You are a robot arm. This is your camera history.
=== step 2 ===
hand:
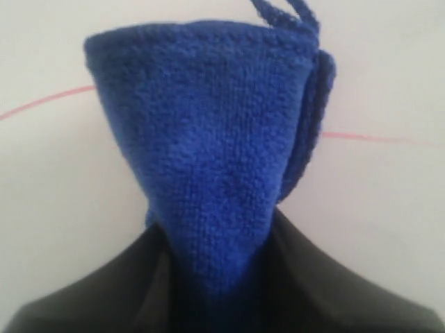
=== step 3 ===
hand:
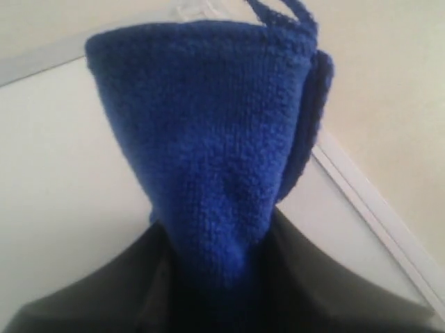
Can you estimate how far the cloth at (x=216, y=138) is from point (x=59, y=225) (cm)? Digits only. 9.3
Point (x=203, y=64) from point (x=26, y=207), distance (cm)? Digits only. 10.9
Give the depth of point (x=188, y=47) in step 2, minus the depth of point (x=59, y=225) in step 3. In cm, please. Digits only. -6.3
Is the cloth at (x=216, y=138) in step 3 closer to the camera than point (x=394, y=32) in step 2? Yes.
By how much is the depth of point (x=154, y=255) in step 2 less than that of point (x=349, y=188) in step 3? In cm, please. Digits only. 7.6
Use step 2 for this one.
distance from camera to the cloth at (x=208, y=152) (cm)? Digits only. 8.3
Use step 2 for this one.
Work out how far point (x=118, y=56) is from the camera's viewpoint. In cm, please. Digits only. 7.8
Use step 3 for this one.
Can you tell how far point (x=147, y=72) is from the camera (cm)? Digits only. 7.6
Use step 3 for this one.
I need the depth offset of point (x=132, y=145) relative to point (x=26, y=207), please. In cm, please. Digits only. -5.8
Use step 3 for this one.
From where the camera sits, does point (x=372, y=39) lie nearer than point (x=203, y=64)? No.
